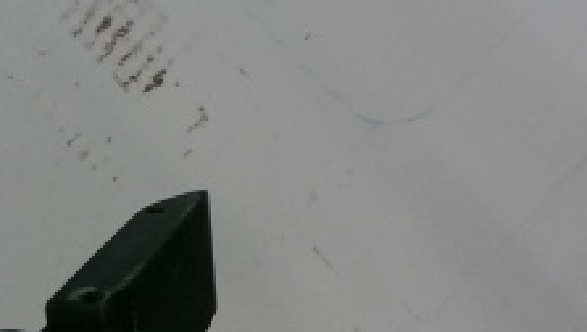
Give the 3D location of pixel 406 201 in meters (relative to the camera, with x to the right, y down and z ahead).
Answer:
(0.057, 0.018, 0.284)

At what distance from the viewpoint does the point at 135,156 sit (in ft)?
1.03

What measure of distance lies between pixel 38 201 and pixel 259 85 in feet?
0.44

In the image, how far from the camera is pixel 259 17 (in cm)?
31.6

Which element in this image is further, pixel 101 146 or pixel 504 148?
pixel 101 146

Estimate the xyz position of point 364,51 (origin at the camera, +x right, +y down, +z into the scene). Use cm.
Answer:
(3.8, -6.0, 30.2)

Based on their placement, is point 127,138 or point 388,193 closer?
point 388,193

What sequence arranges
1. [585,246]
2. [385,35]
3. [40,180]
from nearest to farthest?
1. [585,246]
2. [385,35]
3. [40,180]

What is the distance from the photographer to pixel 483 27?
11.50 inches

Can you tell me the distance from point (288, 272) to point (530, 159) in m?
0.13

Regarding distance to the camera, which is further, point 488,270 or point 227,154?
point 227,154

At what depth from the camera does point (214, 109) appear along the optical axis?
31.1cm

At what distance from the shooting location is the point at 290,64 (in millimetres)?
308

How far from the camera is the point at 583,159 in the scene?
0.27m

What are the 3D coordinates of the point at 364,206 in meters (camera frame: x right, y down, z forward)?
(0.037, 0.021, 0.287)

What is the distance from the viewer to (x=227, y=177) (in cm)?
30.3

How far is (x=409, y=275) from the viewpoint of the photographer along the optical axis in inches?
10.92

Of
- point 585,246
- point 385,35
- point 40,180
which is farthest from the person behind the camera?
point 40,180

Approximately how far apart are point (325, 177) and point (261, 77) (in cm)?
6.4

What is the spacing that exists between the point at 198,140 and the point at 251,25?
6.9cm

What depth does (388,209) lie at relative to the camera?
0.935 feet

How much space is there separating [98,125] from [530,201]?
23.0 centimetres

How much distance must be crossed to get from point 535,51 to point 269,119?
142 mm
